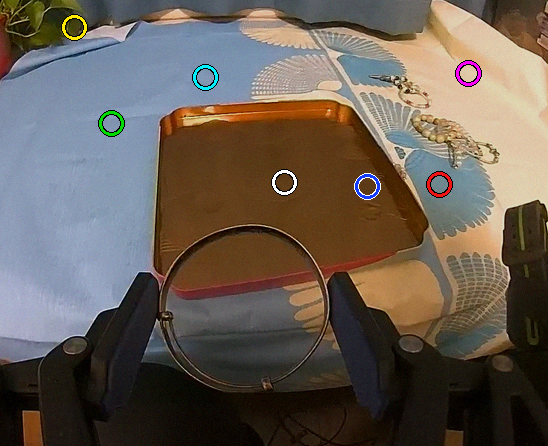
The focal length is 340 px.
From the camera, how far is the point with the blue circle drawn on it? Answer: The point with the blue circle drawn on it lies at roughly 0.36 meters from the camera.
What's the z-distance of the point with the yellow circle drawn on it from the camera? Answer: From where the picture was taken, the point with the yellow circle drawn on it is about 0.55 meters away.
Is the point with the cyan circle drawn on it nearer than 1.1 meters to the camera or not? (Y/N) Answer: Y
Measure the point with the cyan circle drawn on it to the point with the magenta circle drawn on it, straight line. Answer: A straight line from the point with the cyan circle drawn on it to the point with the magenta circle drawn on it would be 0.59 meters long.
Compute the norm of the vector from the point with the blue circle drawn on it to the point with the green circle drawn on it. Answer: The segment joining the point with the blue circle drawn on it and the point with the green circle drawn on it has a length of 0.34 meters.
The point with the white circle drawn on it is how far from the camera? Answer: From the lens, the point with the white circle drawn on it is about 0.35 meters away.
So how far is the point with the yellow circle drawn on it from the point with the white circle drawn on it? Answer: The direct distance between the point with the yellow circle drawn on it and the point with the white circle drawn on it works out to 0.62 meters.
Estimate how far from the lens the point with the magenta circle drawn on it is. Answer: The z-distance from the camera to the point with the magenta circle drawn on it is 0.62 meters.
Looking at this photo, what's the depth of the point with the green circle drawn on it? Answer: The point with the green circle drawn on it sits 0.40 meters from the camera.
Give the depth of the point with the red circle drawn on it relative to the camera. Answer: In this image, the depth of the point with the red circle drawn on it is roughly 0.37 meters.
